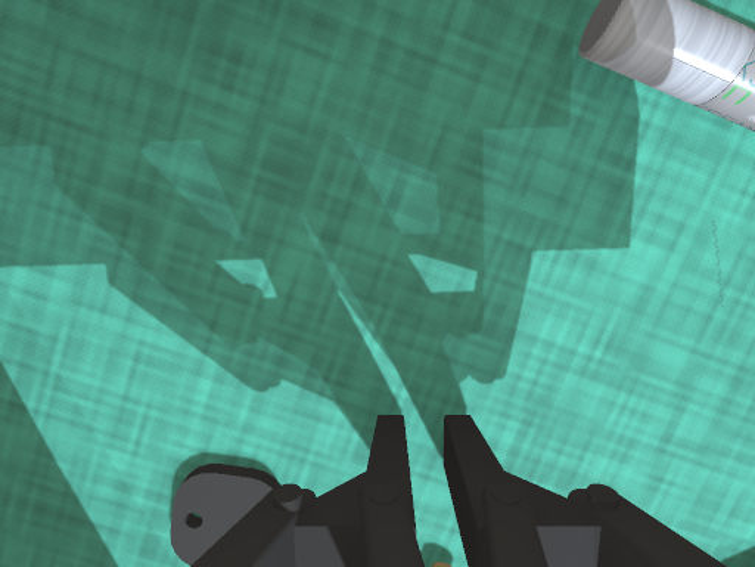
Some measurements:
**Am I supposed to move up or down in my camera frame to point at the key at (x=214, y=505)?**
Down.

**What move in the plane at right angles to the fingers makes the tool tip face the battery at (x=677, y=52) head-on?**
43 mm to the right / 80 mm up.

**what in-plane offset gets the end effector aligned with point (x=732, y=0) in the wrist cam view**
62 mm to the right / 94 mm up.

**What's the sideways correction so the jaws line up with the key at (x=214, y=505)?**
48 mm to the left.

**What is the projected distance from the fingertips to point (x=732, y=0) along the approach direction?**
6 mm.

